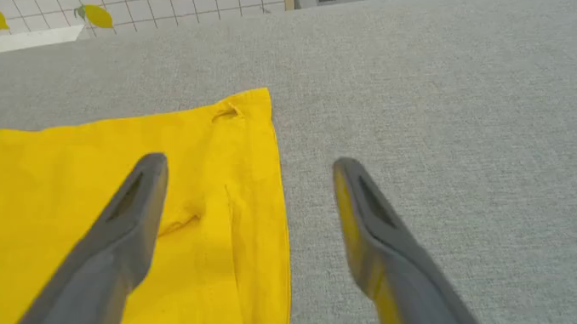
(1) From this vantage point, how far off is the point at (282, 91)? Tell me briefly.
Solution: Looks like 0.302 metres.
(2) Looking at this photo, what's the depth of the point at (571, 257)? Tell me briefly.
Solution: 0.209 metres, roughly.
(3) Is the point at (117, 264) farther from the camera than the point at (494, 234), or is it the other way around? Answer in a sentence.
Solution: The farther one is the point at (494, 234).
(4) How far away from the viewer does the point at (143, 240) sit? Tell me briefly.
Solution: Depth: 0.085 metres.
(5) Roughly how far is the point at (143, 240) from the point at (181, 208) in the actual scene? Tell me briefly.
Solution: Roughly 0.148 metres in a straight line.
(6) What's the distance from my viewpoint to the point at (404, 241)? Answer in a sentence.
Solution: It's about 0.087 metres away.
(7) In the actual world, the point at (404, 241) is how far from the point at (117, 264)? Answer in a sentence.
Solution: My estimate is 0.055 metres.
